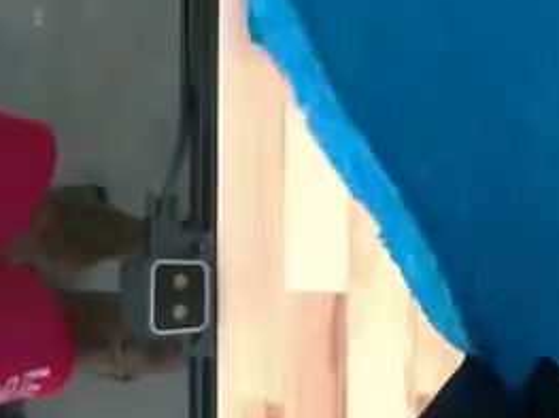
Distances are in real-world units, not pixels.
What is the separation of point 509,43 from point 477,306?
0.036 meters

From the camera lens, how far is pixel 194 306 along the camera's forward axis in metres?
0.443

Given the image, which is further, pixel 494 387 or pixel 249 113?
pixel 249 113

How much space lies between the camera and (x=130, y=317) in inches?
16.84

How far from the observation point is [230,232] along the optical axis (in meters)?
0.459

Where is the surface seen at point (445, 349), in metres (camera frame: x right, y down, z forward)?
(0.091, 0.078, 0.370)

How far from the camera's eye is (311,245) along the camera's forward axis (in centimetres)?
42.4

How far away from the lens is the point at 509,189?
0.092 m

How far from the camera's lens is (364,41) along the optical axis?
0.272 ft

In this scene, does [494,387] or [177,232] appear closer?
[494,387]

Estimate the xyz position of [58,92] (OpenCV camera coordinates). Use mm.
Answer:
(-512, -276, 1862)

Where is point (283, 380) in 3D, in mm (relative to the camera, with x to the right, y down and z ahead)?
(3, 106, 428)

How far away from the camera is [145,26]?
171.1cm

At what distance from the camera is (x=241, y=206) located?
0.456 m

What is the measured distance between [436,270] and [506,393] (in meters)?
0.019

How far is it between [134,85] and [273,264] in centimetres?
135.1

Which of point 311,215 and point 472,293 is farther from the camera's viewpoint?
point 311,215

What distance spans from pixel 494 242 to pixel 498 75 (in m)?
0.023

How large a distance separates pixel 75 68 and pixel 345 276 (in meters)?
1.556

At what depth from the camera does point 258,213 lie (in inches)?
17.64

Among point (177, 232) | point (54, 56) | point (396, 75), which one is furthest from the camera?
point (54, 56)

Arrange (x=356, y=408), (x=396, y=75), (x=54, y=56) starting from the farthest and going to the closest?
(x=54, y=56) → (x=356, y=408) → (x=396, y=75)
